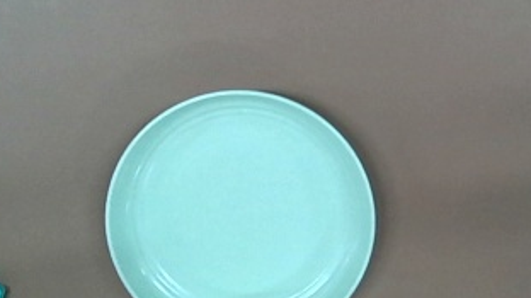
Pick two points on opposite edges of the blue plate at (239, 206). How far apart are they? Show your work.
True span ~ 19.8 cm
Edge pixels: (106, 219), (375, 219)
Span in pixels = 375 - 106 = 269 px
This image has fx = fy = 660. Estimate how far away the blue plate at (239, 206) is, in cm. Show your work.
Depth = focal length * true span / span in pixels = 660 * 19.8 / 269 = 48.6 cm
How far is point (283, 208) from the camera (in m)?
0.503
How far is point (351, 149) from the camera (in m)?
0.478
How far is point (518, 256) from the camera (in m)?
0.516
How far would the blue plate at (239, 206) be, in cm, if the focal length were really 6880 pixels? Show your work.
Depth = focal length * true span / span in pixels = 6880 * 19.8 / 269 = 506.4 cm
